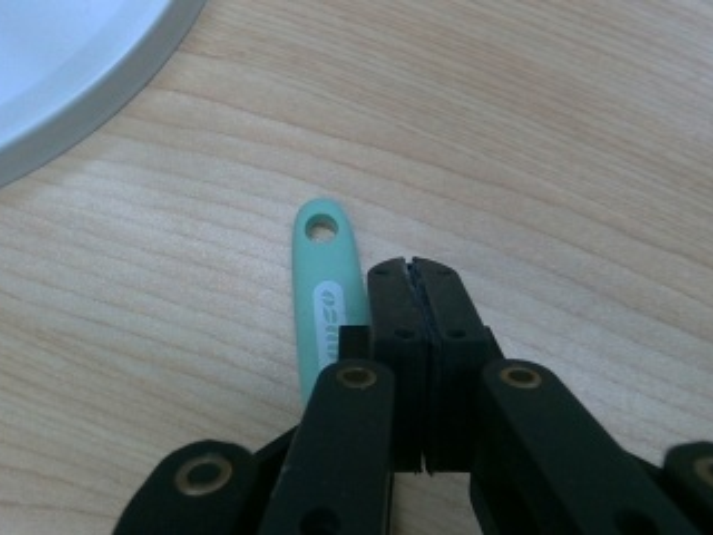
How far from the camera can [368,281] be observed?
0.324 ft

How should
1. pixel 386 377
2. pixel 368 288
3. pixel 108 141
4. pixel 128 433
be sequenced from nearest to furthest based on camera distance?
pixel 386 377 < pixel 368 288 < pixel 128 433 < pixel 108 141

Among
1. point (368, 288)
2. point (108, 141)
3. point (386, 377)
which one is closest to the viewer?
point (386, 377)

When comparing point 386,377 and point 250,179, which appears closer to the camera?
point 386,377

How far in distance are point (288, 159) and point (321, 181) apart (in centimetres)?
1.1

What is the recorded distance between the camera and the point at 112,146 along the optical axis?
13.5cm

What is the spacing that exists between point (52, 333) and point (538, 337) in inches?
4.77

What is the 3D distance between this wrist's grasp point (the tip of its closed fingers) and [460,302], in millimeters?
28

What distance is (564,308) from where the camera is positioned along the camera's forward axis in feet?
0.397

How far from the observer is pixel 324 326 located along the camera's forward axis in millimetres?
111

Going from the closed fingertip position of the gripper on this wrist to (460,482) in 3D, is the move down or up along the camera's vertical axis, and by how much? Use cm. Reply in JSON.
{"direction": "down", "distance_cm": 4.4}

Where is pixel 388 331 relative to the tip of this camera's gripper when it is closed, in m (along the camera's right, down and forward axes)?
(-0.006, 0.004, -0.034)

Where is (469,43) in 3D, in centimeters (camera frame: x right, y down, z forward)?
(3.3, -6.6, 14.2)

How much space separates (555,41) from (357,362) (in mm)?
121

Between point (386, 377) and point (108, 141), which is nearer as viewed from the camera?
point (386, 377)

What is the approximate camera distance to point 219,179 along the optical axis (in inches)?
5.21

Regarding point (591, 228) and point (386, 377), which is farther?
point (591, 228)

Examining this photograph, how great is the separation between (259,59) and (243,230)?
0.053 metres

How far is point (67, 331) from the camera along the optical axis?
0.122 m

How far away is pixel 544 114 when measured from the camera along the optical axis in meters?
0.135

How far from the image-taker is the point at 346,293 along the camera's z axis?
0.376 feet

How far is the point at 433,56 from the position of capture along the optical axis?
14.1cm

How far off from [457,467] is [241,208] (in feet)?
0.279

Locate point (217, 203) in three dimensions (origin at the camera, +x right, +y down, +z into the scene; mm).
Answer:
(-37, -17, 130)

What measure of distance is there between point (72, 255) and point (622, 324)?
14.2cm

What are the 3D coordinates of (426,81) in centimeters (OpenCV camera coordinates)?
(2.0, -5.4, 13.9)

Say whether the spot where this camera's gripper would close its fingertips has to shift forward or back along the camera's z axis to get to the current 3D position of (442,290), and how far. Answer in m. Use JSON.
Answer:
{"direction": "back", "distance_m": 0.024}
